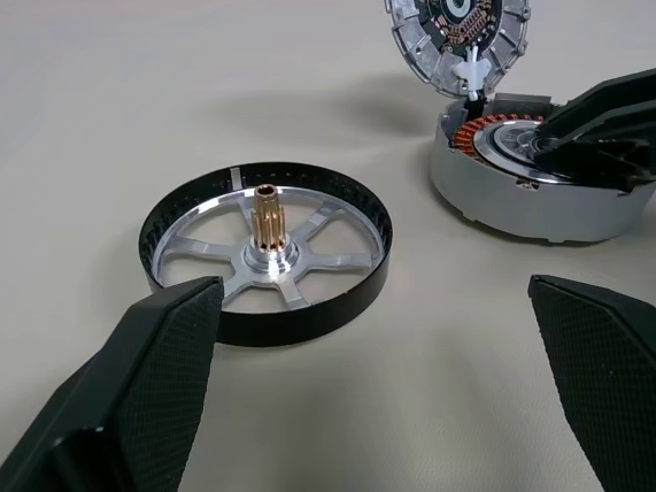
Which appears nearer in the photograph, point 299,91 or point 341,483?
point 341,483

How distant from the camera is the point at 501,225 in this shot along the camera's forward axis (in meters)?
0.175

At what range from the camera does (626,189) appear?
16.2 centimetres

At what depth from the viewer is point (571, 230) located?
0.549ft

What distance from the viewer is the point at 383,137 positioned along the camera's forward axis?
0.250 m

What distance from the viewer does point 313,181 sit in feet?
0.625

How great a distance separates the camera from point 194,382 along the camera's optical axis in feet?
0.278

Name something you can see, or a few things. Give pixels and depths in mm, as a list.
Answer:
- spoked rotor (267, 254): 159 mm

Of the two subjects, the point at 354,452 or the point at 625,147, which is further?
the point at 625,147

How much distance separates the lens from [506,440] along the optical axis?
117mm

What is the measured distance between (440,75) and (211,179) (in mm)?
114

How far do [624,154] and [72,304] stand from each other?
198mm

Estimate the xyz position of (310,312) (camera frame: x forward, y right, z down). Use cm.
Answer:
(13.2, -0.5, 1.9)

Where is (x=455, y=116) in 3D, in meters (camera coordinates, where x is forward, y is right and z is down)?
(0.215, 0.060, -0.061)

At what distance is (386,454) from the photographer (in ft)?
0.374

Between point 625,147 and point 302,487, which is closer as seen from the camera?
point 302,487

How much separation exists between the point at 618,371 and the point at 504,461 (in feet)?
0.182

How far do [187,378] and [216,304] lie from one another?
2.2 cm
